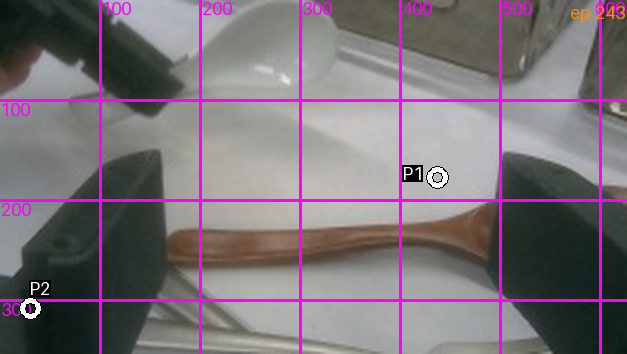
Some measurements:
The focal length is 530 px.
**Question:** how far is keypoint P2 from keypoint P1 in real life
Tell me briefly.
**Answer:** 18.7 centimeters

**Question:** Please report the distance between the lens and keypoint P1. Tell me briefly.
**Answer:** Estimated at 23.0 centimeters.

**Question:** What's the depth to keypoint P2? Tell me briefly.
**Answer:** Looks like 6.7 centimeters.

